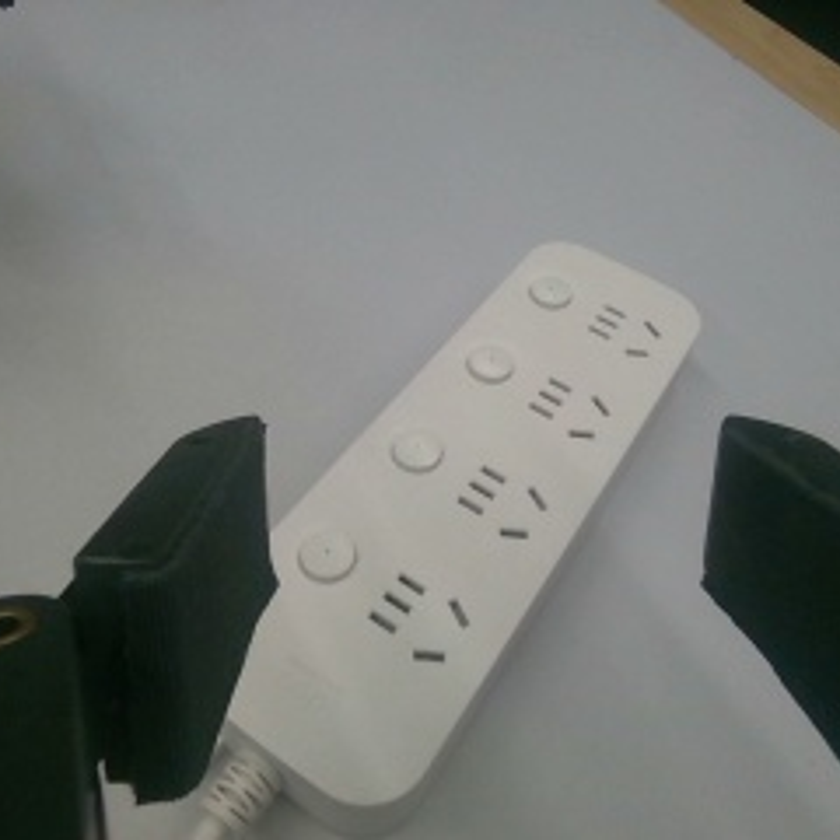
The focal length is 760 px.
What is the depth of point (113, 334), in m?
0.283
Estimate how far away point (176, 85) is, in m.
0.385
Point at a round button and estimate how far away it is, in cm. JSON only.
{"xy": [327, 551], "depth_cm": 20.0}
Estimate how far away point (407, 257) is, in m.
0.322
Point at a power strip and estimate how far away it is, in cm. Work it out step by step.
Pixel: (425, 540)
Opposite edges: (340, 461), (544, 585)
Size in the image = √((544 − 340)² + (585 − 461)²) = 239 px
Physical size ≈ 6.6 cm
Depth = focal length × physical size ÷ size in the image = 760 × 6.6 ÷ 239 = 21.0 cm
